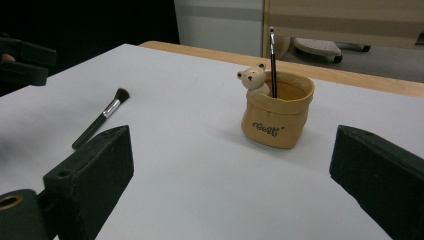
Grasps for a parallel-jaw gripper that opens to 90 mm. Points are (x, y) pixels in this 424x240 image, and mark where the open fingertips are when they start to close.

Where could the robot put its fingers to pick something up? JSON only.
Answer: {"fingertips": [[105, 105], [121, 108]]}

